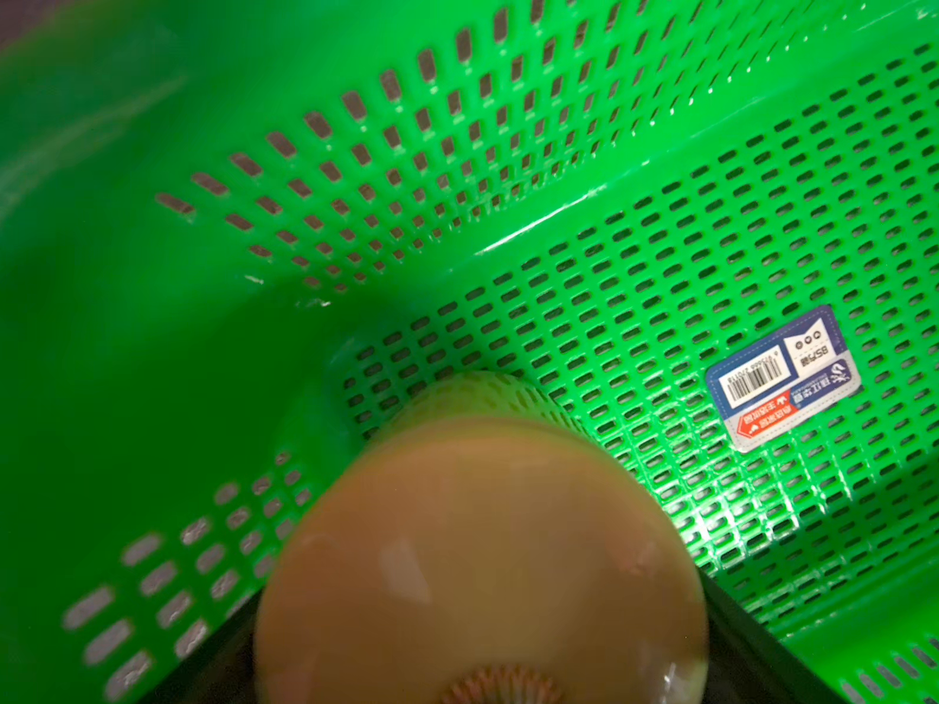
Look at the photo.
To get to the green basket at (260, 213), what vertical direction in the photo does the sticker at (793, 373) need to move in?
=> up
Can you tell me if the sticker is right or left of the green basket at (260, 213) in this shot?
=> right
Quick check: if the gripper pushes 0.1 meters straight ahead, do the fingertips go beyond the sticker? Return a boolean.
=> True
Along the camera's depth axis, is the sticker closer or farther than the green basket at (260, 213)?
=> farther
